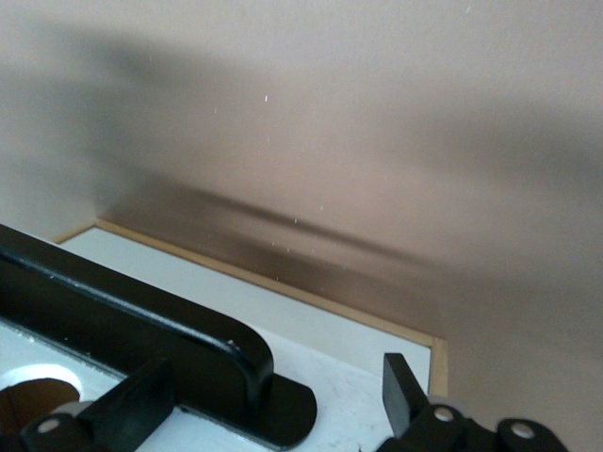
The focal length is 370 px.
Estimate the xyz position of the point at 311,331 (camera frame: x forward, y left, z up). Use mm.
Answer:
(264, -5, -76)

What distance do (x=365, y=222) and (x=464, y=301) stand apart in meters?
0.091

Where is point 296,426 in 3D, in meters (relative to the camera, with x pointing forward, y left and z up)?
(0.155, 0.003, -0.085)

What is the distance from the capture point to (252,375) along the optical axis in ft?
0.454

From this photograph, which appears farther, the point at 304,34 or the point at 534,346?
the point at 534,346

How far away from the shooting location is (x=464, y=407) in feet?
0.975

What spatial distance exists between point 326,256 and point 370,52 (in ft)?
0.476

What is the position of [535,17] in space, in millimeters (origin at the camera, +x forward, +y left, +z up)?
(180, -116, 105)

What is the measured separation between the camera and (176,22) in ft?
0.793

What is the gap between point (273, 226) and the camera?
287mm

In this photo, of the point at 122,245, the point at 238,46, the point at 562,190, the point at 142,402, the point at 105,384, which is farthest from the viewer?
the point at 122,245

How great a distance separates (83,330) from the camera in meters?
0.171

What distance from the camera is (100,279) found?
15.4cm

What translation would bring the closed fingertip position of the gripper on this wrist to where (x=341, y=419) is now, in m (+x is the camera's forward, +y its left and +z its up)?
(0.007, -0.029, -0.031)

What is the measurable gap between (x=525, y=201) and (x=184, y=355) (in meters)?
0.207

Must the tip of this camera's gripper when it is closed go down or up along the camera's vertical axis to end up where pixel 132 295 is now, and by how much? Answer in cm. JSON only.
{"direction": "up", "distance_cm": 3.2}

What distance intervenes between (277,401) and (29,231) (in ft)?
1.282

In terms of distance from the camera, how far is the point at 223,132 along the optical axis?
0.871 ft

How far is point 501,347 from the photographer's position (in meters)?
0.265

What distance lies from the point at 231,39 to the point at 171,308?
178 millimetres

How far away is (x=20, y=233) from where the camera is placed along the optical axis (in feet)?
0.568

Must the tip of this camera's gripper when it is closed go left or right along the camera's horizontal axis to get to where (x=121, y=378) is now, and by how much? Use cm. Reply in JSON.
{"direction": "left", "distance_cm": 7.4}

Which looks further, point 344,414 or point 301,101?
point 301,101

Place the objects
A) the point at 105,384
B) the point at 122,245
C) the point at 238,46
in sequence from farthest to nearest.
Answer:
1. the point at 122,245
2. the point at 238,46
3. the point at 105,384

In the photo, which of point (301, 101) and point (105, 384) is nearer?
point (105, 384)

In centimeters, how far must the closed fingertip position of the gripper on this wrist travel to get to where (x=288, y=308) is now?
12.0

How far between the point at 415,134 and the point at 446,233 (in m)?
0.069
